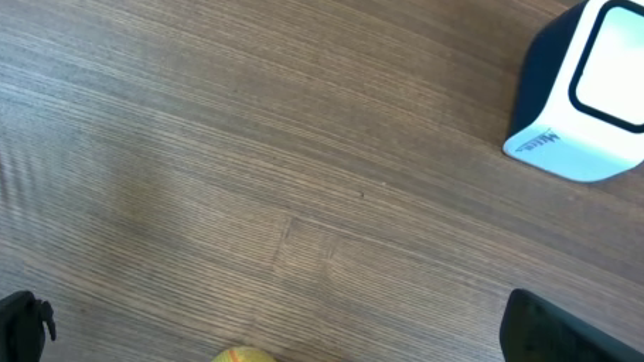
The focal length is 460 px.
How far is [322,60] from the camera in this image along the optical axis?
370mm

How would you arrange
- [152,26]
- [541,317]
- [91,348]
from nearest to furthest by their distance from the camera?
[541,317] < [91,348] < [152,26]

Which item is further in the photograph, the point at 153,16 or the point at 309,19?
the point at 309,19

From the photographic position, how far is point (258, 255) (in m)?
0.328

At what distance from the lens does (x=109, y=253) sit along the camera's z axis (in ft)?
0.987

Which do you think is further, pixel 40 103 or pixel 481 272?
pixel 481 272

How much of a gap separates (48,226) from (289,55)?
217 millimetres

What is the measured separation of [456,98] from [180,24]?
0.235 metres

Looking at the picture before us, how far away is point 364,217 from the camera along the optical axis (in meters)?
0.354

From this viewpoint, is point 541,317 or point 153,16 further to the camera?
point 153,16

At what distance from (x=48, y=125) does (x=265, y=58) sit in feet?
0.550

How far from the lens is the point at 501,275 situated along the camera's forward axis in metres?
0.374

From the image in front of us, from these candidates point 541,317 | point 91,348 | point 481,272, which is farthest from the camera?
point 481,272

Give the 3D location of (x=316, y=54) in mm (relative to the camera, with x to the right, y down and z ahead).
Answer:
(-5, -103, 369)

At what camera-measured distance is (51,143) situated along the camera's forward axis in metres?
0.303

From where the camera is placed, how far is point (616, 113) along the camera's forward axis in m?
0.348

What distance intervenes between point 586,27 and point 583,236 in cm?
16.8

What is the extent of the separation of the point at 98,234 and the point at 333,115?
19.4cm

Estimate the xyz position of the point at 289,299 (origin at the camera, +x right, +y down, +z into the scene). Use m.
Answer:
(-0.024, 0.083, 0.328)

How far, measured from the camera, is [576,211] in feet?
1.323

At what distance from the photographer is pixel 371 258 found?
0.350 metres

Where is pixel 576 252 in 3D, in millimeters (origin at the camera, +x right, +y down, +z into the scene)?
(204, 57, 396)

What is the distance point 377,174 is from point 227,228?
0.402 feet
